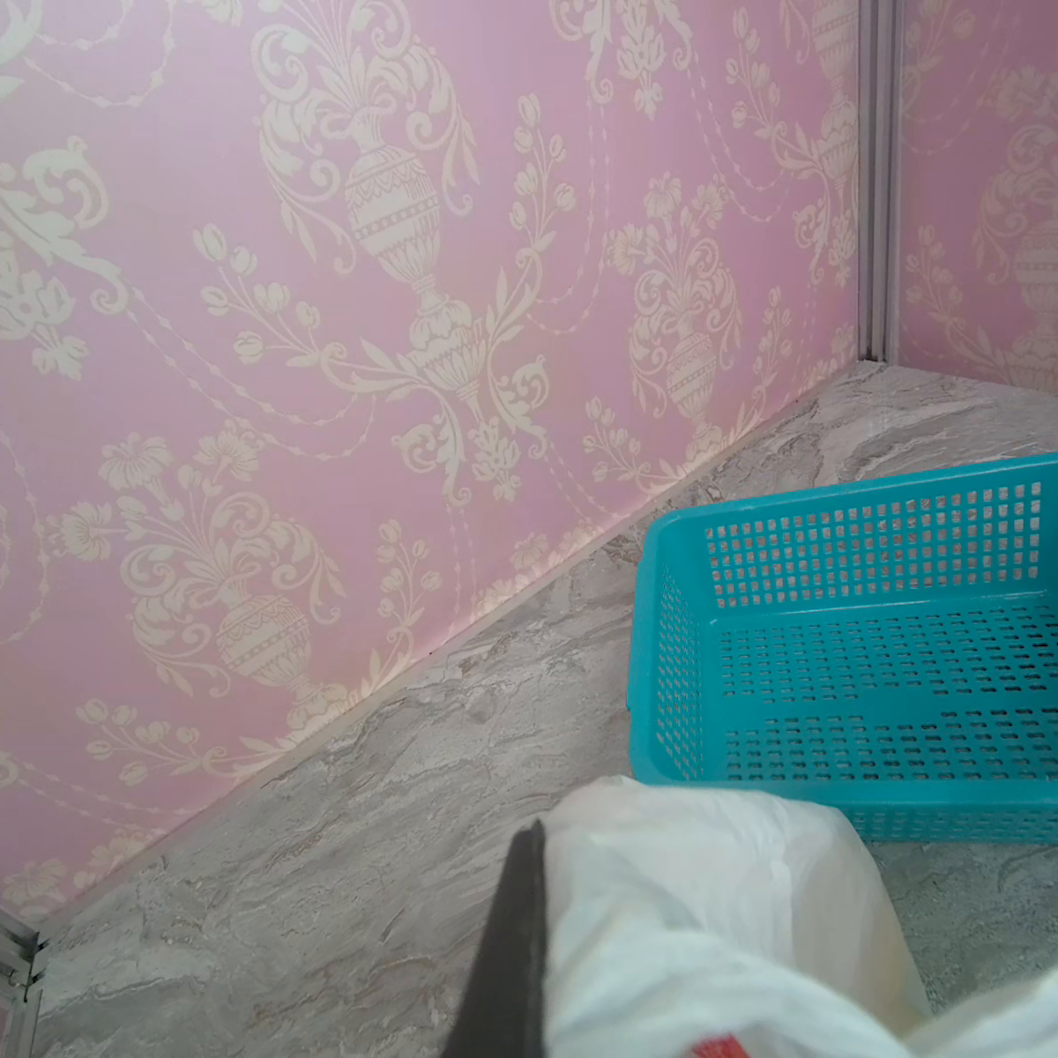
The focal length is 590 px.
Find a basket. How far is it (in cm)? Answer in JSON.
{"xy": [885, 637], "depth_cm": 51.1}
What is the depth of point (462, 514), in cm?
66.0
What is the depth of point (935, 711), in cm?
44.9
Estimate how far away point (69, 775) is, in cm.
54.2
